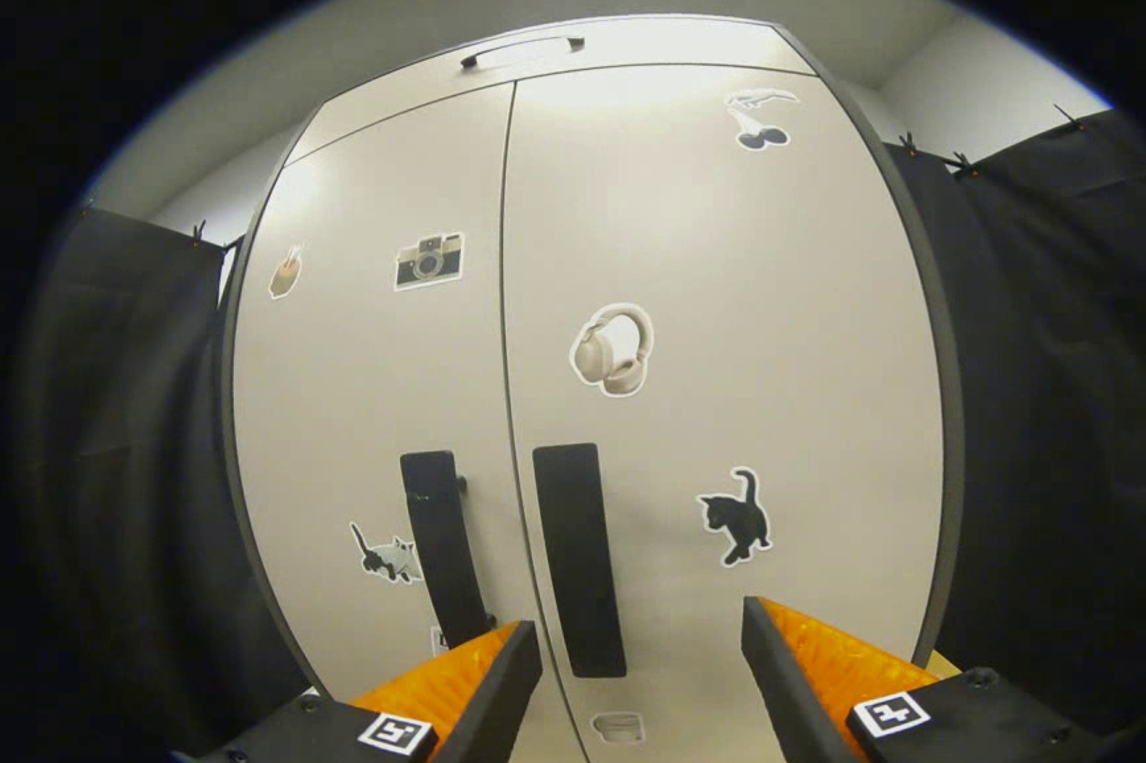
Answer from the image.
straight-line distance the headphone sticker located at (613,341) to the black cat sticker located at (737,516) (inches):
5
the dark vertical handle located at (567,464) or the black cat sticker located at (737,516) farther away:
black cat sticker
